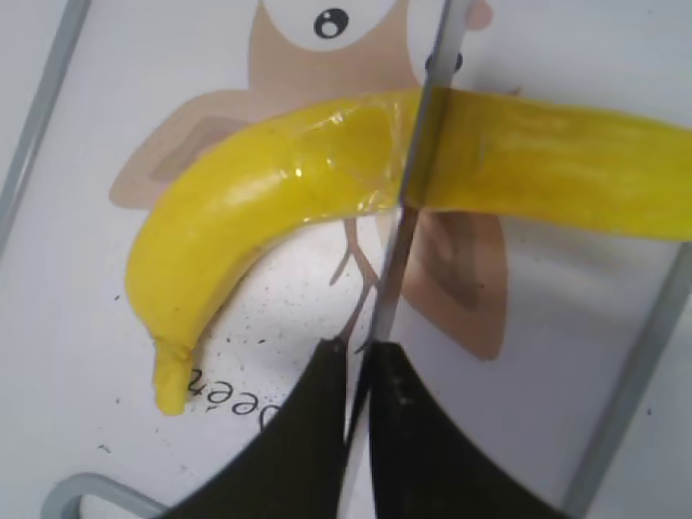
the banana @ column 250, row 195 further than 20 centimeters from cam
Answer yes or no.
No.
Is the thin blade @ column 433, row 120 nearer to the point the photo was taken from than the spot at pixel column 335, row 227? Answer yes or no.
Yes.
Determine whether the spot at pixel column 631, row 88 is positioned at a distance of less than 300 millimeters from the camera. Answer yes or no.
Yes.
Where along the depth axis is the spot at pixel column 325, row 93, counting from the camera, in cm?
17.2
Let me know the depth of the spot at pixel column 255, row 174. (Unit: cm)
14.1
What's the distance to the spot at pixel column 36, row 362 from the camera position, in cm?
18.8
